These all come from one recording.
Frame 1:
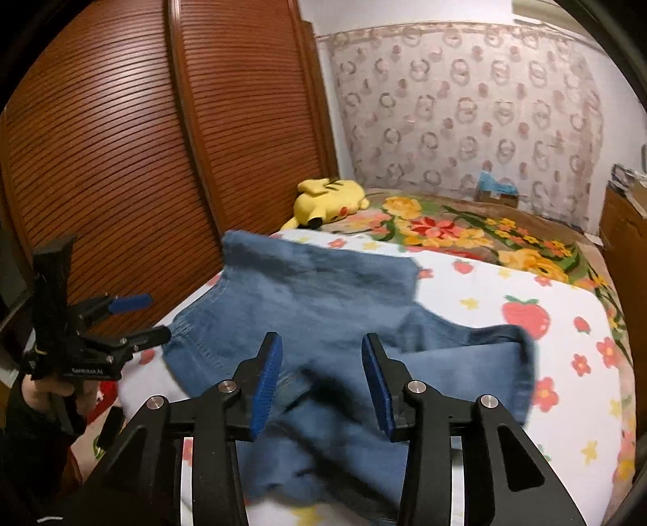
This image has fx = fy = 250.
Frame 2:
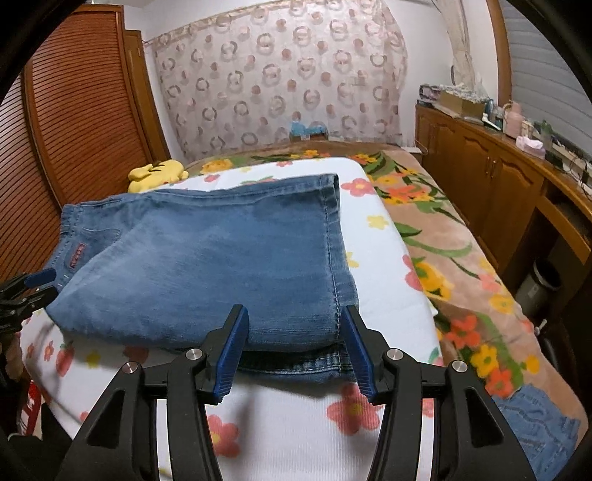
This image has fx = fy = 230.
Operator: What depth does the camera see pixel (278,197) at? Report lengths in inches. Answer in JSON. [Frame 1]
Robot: {"answer_in": 44.5}
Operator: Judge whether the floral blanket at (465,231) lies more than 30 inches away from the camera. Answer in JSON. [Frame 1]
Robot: {"answer": true}
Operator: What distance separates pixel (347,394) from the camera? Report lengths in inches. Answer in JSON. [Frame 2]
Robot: {"answer_in": 4.8}
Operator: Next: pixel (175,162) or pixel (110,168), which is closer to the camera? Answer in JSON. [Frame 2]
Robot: {"answer": "pixel (110,168)"}
